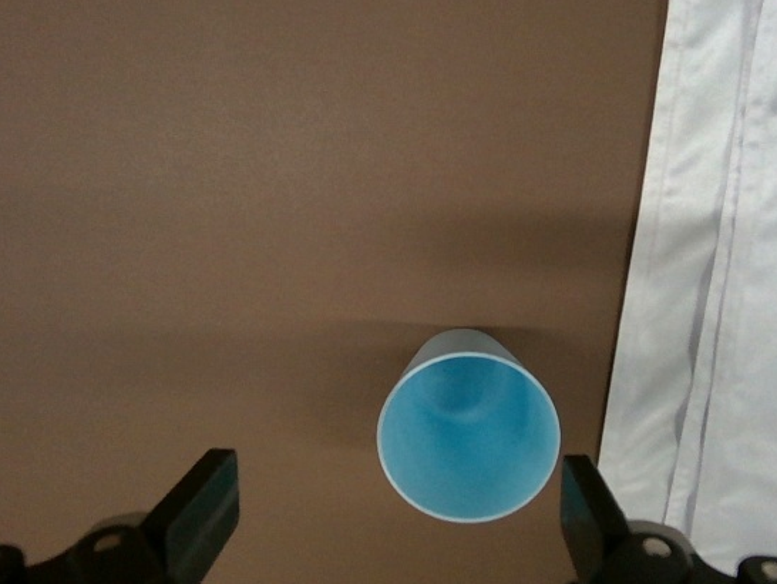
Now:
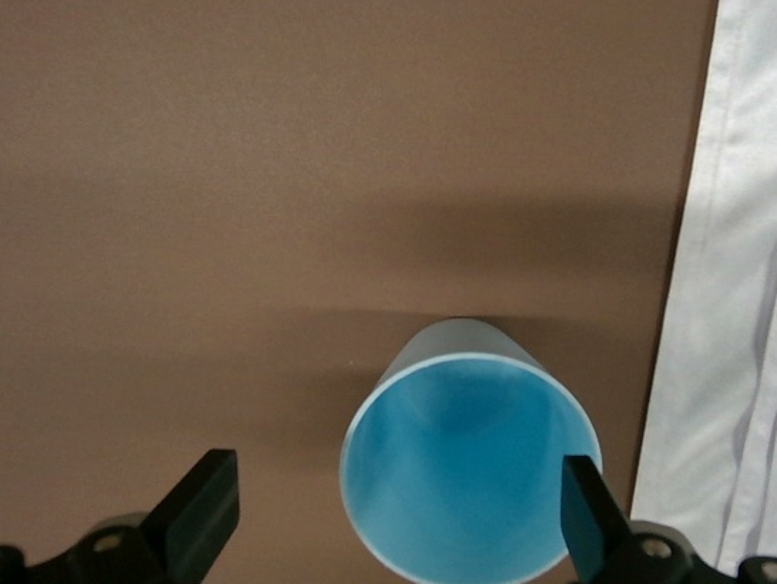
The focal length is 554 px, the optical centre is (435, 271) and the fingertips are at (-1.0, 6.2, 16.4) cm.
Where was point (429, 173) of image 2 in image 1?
[433, 192]
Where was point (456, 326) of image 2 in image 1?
[458, 334]
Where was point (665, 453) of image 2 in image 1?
[621, 434]
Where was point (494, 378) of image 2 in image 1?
[487, 374]
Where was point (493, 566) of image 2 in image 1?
[485, 506]
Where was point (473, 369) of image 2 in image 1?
[471, 367]
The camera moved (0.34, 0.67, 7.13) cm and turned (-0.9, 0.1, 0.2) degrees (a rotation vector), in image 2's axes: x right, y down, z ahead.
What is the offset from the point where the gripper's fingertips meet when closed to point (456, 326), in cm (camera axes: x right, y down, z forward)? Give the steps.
Same point in image 1: (458, 334)
Lens distortion: small
Corrected for the turn = (458, 334) rotated by (0.9, -0.1, -0.2) degrees = (457, 325)
Shift in x = 457 − 456 = 1 px, too small to triangulate
Depth by eye ≈ 21.5 cm
Right of the camera = (x − centre x) × depth ÷ focal length = (456 − 435) × 21.5 ÷ 554 = 0.8 cm
Down from the camera = (y − centre y) × depth ÷ focal length = (326 − 271) × 21.5 ÷ 554 = 2.1 cm
Offset = (right, down, depth) − fingertips = (0.8, 2.1, 21.5) − (-1.0, 6.2, 16.4) = (1.8, -4.1, 5.1) cm
Between the fingers? no
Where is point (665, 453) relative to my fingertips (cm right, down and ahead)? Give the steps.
Same point in image 1: (621, 434)
Lens distortion: small
Corrected for the turn = (621, 434) rotated by (0.9, -0.1, -0.2) degrees = (620, 424)
Shift in x = 620 − 665 = -45 px
Pixels from centre = 620 − 435 = 185 px
Depth = (focal length × move right − pixels from centre × move ahead) ÷ shift = (554 × 0.34 − 185 × 7.13) ÷ (-45) = (188.36 − 1319.05) ÷ (-45) = -1130.69 ÷ (-45) = 25.1 cm
Right of the camera = (x − centre x) × depth ÷ focal length = (665 − 435) × 25.1 ÷ 554 = 10.4 cm
Down from the camera = (y − centre y) × depth ÷ focal length = (453 − 271) × 25.1 ÷ 554 = 8.2 cm
Offset = (right, down, depth) − fingertips = (10.4, 8.2, 25.1) − (-1.0, 6.2, 16.4) = (11.4, 2.0, 8.7) cm
Between the fingers? no
